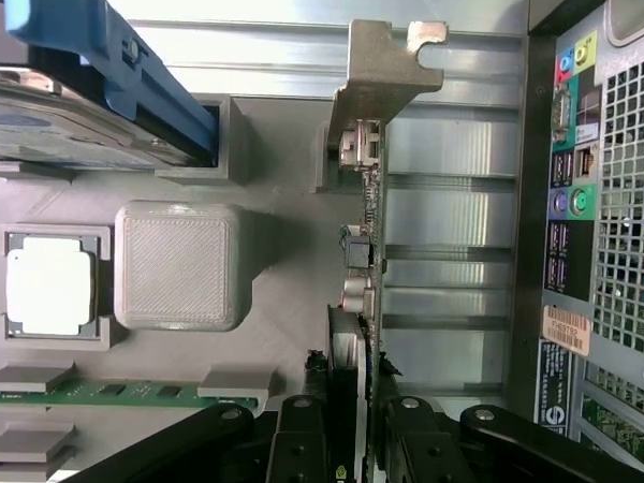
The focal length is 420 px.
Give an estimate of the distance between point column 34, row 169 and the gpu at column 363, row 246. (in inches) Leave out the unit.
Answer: 6.5
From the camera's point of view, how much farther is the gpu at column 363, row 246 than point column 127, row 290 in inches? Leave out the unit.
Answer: 2.1
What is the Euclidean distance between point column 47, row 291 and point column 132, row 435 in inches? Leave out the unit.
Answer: 3.6
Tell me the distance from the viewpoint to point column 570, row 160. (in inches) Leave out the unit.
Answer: 8.0
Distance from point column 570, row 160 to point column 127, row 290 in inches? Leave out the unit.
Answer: 8.0
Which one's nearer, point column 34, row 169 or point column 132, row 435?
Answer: point column 34, row 169
